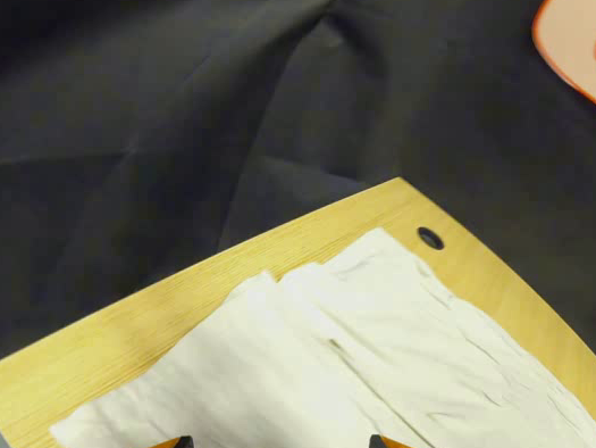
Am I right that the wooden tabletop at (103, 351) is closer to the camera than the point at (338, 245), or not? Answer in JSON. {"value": true}
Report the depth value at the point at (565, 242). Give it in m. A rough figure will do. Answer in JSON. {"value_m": 0.59}
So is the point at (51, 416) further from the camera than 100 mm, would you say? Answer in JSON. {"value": true}
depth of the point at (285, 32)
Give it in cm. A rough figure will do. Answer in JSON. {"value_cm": 62}
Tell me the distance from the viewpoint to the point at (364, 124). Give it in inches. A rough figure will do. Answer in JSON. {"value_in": 29}
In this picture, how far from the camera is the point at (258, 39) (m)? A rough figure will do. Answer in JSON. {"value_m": 0.60}
